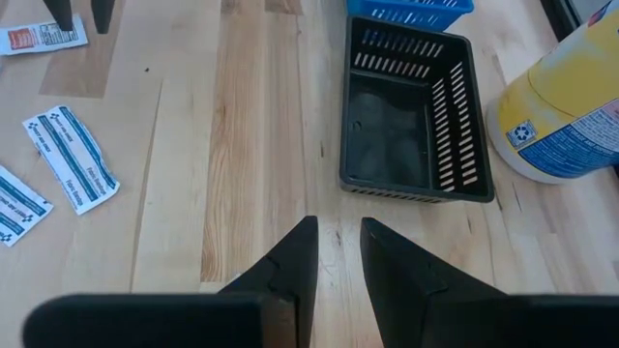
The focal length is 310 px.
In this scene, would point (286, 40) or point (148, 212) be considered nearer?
point (148, 212)

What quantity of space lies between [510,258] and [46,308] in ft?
1.01

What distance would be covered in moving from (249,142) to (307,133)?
5.0 cm

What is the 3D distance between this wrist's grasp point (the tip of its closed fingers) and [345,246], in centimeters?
13.9

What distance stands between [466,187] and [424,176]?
0.135 feet

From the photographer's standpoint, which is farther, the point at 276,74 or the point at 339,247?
the point at 276,74

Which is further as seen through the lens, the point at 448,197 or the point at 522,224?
the point at 522,224

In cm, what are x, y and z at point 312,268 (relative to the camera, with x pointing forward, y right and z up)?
(7.9, 0.1, -2.3)

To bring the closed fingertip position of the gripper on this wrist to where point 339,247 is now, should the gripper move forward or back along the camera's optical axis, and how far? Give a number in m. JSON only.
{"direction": "forward", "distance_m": 0.132}

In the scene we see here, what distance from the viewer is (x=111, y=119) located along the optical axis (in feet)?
0.81

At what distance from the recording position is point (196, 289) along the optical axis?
21.2 centimetres

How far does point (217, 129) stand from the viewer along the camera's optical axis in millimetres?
260

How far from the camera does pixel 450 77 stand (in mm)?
283

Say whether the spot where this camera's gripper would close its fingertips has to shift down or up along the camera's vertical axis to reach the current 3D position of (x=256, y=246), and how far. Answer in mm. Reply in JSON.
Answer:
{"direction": "down", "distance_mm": 33}

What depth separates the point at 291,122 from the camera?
0.903 ft

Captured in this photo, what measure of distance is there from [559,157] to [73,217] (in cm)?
37.4

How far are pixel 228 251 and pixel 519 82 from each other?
286mm

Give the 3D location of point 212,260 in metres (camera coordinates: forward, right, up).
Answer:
(0.221, -0.069, -0.060)

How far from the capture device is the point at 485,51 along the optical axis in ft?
1.16

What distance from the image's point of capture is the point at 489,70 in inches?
13.59

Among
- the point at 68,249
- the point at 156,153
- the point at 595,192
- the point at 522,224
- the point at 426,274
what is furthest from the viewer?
the point at 595,192

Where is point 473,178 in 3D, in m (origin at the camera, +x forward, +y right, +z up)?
(0.236, 0.123, -0.002)

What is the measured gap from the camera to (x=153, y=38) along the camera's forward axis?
283mm

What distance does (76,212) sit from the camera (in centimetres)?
21.8

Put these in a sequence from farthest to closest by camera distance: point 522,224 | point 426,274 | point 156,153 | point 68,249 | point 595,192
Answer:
point 595,192
point 522,224
point 156,153
point 68,249
point 426,274

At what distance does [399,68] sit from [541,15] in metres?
0.25

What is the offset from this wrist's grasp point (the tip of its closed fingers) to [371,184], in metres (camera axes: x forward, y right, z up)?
(0.106, 0.032, 0.013)
